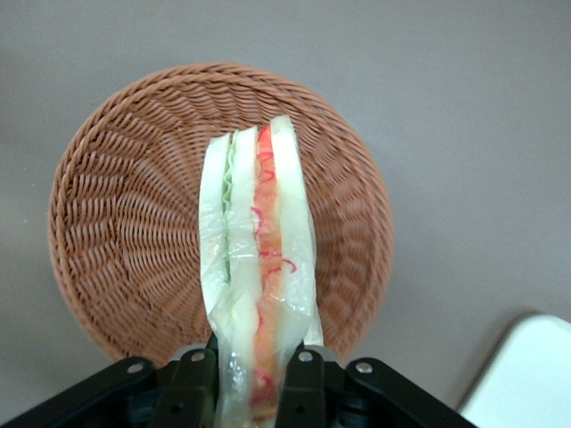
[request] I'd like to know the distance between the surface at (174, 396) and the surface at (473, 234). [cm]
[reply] 32.2 cm
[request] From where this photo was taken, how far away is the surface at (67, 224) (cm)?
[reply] 29.8 cm
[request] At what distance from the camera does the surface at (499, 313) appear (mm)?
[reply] 345 mm
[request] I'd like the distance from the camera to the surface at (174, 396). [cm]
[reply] 9.0 cm
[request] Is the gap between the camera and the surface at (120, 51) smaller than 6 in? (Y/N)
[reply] N
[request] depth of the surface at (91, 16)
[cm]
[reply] 31.5 cm
